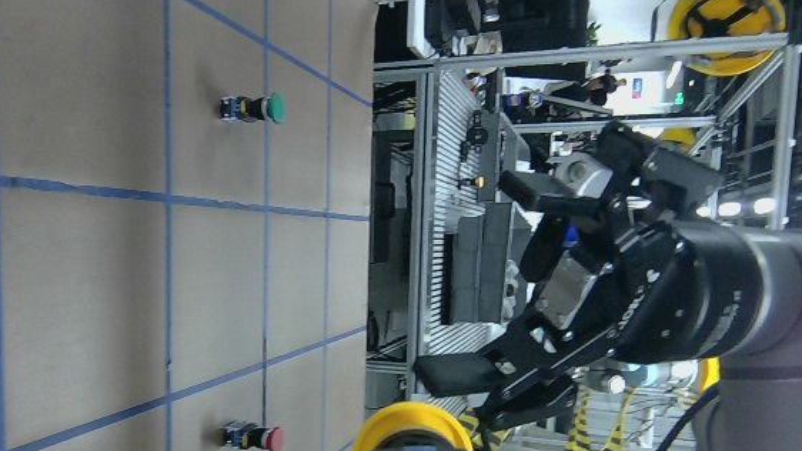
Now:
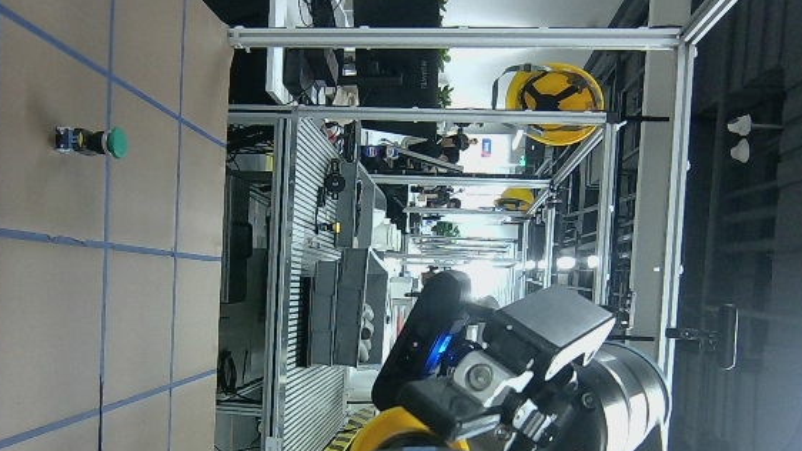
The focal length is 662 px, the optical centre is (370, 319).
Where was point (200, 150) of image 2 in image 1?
[348, 111]
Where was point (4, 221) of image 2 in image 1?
[180, 189]
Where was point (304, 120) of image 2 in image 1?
[446, 73]
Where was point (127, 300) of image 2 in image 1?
[285, 261]
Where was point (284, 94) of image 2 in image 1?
[425, 48]
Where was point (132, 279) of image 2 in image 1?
[288, 240]
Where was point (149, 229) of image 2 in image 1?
[303, 191]
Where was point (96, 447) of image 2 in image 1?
[261, 399]
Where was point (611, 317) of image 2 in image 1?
moved
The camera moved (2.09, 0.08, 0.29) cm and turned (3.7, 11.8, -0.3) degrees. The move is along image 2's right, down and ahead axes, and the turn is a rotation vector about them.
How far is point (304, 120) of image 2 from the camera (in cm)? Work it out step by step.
In image 1: (446, 73)
Lens distortion: small
Without the rotation = (446, 73) rotated by (-3.7, -11.8, 0.3) degrees = (310, 121)
Shift in x = 310 - 304 = 6 px, too small to triangulate
Depth by eye: about 209.8 cm
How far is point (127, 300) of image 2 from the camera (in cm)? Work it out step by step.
In image 1: (285, 261)
Lens distortion: small
Without the rotation = (285, 261) rotated by (-3.7, -11.8, 0.3) degrees = (141, 301)
Shift in x = 141 - 127 = 14 px
Pixels from centre = 141 - 370 = -229 px
Depth = (focal length * move right - pixels from centre * move ahead) / shift = (662 * 2.09 - (-229) * 0.29) / 14 = (1383.58 - (-66.41)) / 14 = 1449.99 / 14 = 103.6 cm
